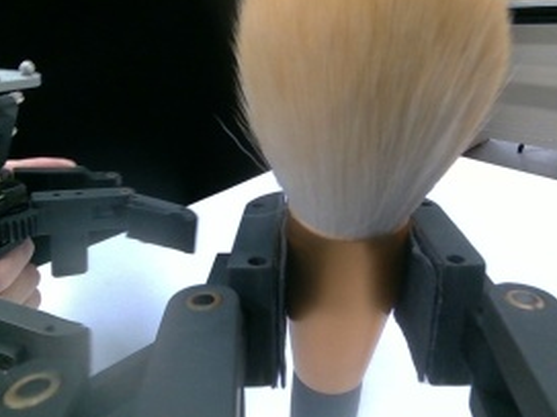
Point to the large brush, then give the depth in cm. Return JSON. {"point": [367, 88], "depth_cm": 5.8}
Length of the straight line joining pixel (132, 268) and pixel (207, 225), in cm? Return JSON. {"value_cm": 8.9}
